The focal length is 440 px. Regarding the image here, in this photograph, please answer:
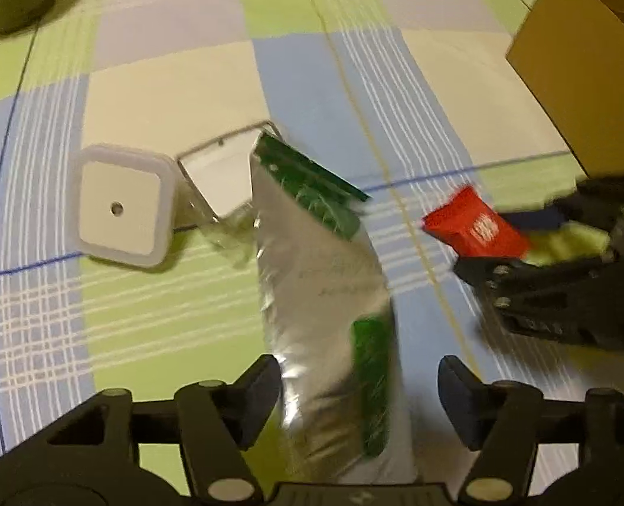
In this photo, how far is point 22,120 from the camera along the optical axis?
0.294 m

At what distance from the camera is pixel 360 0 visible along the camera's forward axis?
1.336 ft

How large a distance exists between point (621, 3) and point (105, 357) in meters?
0.562

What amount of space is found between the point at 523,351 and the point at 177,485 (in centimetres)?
22.5

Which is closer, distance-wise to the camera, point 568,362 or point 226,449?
point 226,449

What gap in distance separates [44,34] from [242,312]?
0.352 m

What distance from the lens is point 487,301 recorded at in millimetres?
272

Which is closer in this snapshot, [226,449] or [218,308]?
[226,449]

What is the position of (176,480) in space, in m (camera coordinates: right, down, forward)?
(-0.075, 0.119, 0.204)

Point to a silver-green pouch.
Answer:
[324, 295]

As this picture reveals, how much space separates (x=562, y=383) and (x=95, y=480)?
0.281 m

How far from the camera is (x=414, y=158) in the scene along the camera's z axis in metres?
0.318

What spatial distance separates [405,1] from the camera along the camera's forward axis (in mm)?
419

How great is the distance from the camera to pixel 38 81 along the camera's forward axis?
31.4cm

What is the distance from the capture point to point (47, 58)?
12.87 inches

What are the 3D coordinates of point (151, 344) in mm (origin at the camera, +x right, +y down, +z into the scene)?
(-93, 52, 237)

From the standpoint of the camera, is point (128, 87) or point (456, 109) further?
point (456, 109)

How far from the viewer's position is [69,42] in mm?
338
